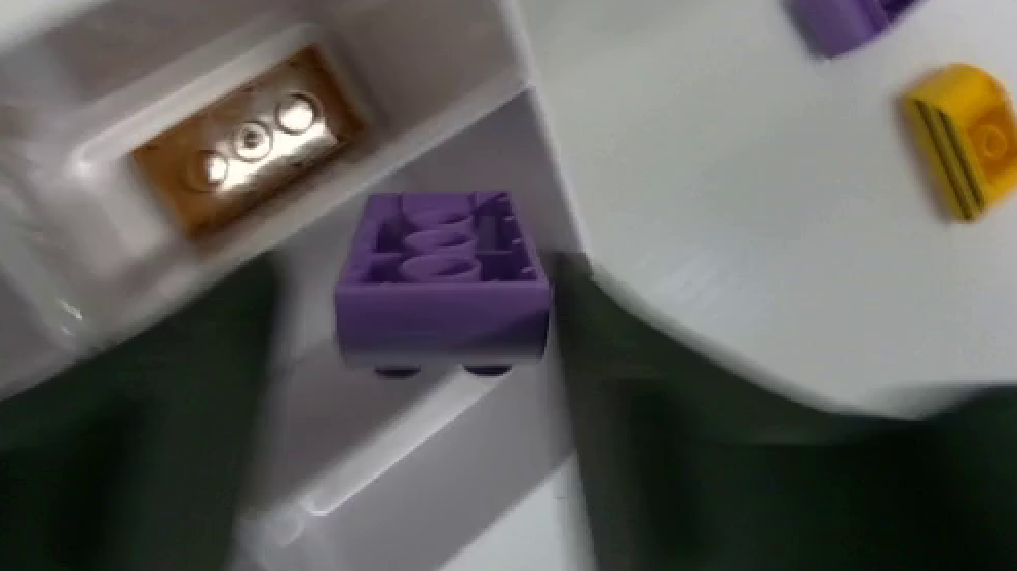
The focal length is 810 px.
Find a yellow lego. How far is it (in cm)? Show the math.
Pixel: (974, 146)
Edges: (940, 70), (998, 199)
Size in pixels = √((998 − 940)² + (199 − 70)²) = 141 px
Actual size ≈ 5.9 cm
Distance = focal length × actual size / size in pixels = 810 × 5.9 / 141 = 33.9 cm
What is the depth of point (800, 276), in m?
0.32
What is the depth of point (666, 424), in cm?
8.8
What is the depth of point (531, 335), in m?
0.12
